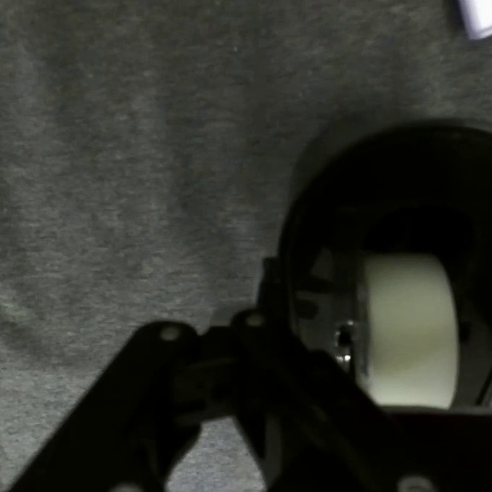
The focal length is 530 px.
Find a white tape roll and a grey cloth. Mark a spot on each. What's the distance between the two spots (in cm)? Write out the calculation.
White tape roll: at (413, 345), depth ≈ 13.3 cm
Grey cloth: at (78, 112), depth ≈ 18.4 cm
Gap in the image plane ≈ 12.6 cm
Depth gap = 18.4 - 13.3 = 5.1 cm
Straight-line distance = √(gap in the image plane² + depth gap²) = √(12.6² + 5.1²) = 13.6 cm
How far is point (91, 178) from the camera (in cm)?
19.4
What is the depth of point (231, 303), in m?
0.215
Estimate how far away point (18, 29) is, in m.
0.174
